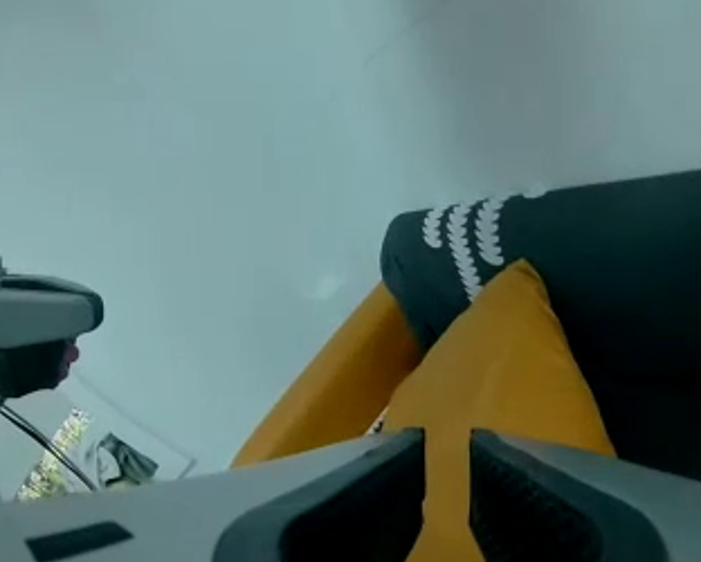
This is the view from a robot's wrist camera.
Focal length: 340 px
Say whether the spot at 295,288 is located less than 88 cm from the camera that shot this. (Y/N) N.
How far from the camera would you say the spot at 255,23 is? 61.5 cm.
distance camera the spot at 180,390 130.4 cm.
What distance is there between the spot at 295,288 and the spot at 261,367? 35.8 cm.
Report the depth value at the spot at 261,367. 142.4 cm.
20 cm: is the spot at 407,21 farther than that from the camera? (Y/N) Y.
